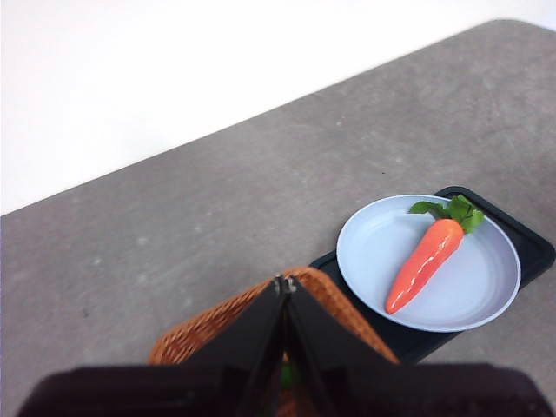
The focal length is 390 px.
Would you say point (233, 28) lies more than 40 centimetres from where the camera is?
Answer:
Yes.
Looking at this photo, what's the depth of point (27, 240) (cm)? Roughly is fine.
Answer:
About 62 centimetres.
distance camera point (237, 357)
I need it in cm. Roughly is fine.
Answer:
About 8 centimetres.
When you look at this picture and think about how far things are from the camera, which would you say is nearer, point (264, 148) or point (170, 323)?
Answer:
Point (170, 323).
